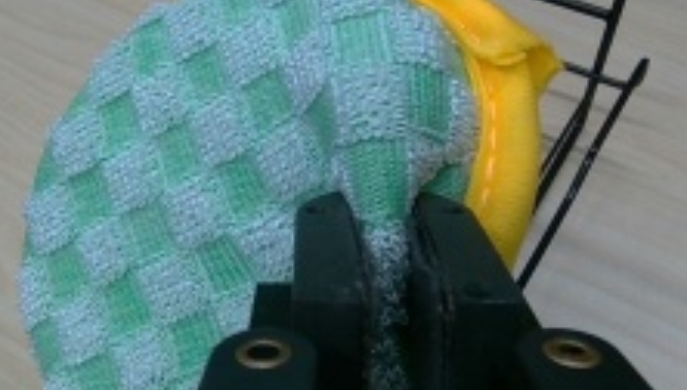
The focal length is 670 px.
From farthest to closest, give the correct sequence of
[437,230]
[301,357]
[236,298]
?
[236,298] > [437,230] > [301,357]

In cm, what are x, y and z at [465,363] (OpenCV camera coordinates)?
(1.4, 1.9, 7.6)

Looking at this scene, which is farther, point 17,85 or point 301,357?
point 17,85

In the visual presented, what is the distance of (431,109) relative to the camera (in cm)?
10.1

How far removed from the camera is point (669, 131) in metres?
0.30

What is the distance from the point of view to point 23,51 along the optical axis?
1.248 feet

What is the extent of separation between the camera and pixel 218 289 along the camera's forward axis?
0.12m

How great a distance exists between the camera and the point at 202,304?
11.8 cm

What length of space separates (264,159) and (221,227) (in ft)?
0.05

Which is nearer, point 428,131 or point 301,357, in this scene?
point 301,357

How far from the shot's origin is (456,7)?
0.13 meters

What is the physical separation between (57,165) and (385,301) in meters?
0.09

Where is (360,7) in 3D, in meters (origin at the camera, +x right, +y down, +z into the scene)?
(0.003, -0.029, 0.105)

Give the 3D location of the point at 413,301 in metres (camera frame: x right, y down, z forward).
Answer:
(0.010, 0.015, 0.093)

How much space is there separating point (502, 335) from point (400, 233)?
2.6 centimetres

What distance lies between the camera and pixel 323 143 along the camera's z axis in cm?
10.4

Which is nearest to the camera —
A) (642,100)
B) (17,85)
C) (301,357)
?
(301,357)

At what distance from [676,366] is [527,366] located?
0.20m

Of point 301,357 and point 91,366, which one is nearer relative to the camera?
point 301,357

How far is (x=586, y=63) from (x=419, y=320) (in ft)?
0.92

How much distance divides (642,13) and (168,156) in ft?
1.00

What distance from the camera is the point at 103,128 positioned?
13.8cm

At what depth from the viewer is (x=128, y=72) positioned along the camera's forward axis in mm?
136
